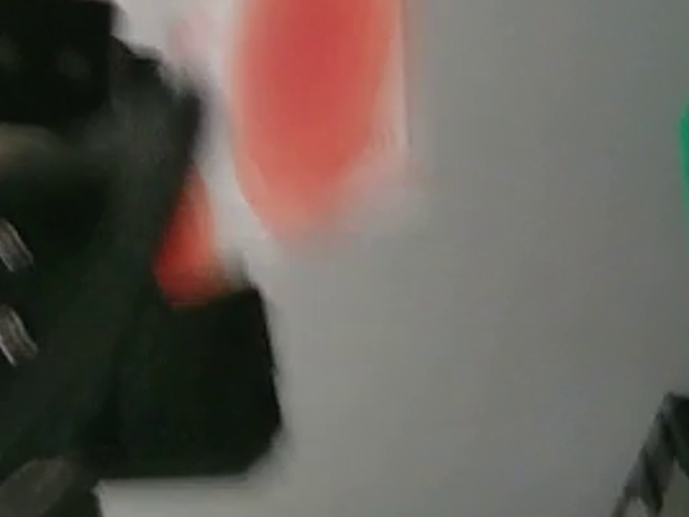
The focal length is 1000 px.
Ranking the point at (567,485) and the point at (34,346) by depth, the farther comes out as the point at (567,485).
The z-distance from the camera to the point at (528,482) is 66.7 cm.
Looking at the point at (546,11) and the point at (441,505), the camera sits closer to the point at (546,11).
